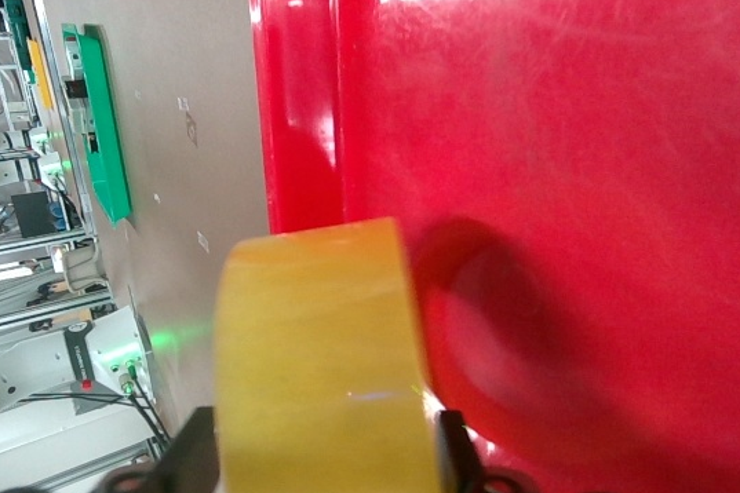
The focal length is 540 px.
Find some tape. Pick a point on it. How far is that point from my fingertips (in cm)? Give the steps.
Where the fingertips would meet: pixel (330, 434), depth ≈ 16.4 cm
Tape: pixel (321, 362), depth ≈ 13.0 cm
Forward = object depth - fingertip depth = 13.0 - 16.4 = -3.4 cm
Right of the fingertips ≈ 0.0 cm
Down from the fingertips ≈ -3.0 cm
Distance = √(forward² + right² + down²) = √((-3.4)² + 0.0² + (-3.0)²) = 4.5 cm
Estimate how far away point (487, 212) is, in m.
0.17
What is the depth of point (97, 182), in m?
1.08
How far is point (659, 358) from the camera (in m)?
0.13
